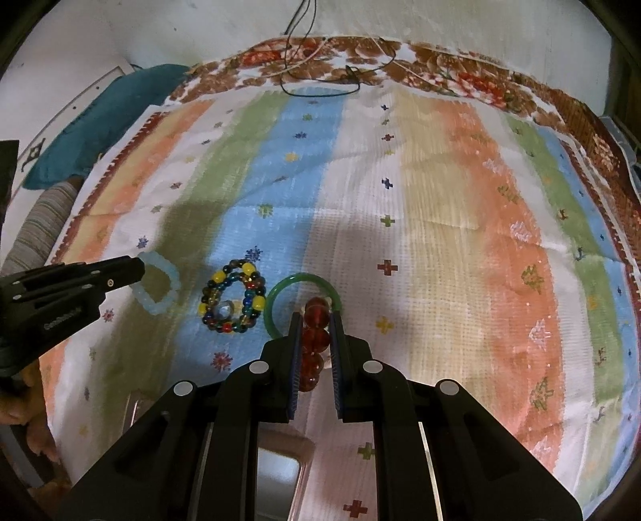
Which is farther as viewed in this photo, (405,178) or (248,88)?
(248,88)

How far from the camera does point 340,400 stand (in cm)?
6.8

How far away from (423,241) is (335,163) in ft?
0.52

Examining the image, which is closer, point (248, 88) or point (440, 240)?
point (440, 240)

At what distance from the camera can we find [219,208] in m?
0.30

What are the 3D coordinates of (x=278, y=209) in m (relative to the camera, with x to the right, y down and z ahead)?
(-0.049, -0.062, 0.286)

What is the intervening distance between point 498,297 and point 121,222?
54.4cm

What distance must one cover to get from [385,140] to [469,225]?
0.19 meters

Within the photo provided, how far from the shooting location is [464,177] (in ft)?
0.96

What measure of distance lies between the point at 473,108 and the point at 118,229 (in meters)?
0.76

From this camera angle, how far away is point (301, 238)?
26.4 cm

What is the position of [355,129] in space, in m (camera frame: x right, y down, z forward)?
(0.060, -0.220, 0.365)

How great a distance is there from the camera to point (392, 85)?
44.9 centimetres

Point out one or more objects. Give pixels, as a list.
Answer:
- red bead bracelet (315, 344)
- multicoloured bead bracelet (234, 298)
- clear box (280, 469)
- green bangle (280, 298)

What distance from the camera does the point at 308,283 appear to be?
23.8 cm

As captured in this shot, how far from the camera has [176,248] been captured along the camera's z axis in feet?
0.91

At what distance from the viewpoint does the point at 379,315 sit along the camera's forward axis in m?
0.21

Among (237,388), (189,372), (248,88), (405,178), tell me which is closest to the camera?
(237,388)
